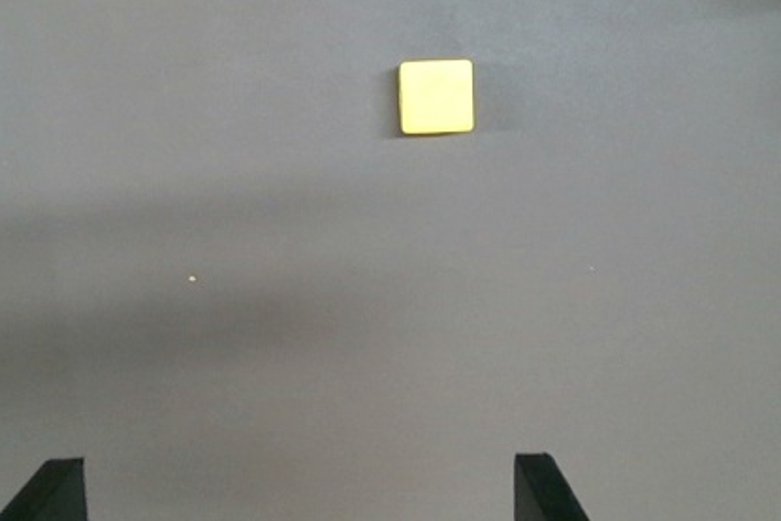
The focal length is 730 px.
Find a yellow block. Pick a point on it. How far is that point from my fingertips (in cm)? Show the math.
Where the fingertips would meet: at (301, 469), depth: about 16.4 cm
Yellow block: at (433, 87), depth: about 50.3 cm
Ahead = object depth - fingertip depth = 50.3 - 16.4 = 33.9 cm
Right of the fingertips: about 6.9 cm
Down from the fingertips: about -14.0 cm
Distance = sqrt(ahead^2 + right^2 + down^2) = sqrt(33.9^2 + 6.9^2 + (-14.0)^2) = 37.3 cm
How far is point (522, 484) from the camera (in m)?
0.146
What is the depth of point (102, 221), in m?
0.576
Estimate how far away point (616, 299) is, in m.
0.567
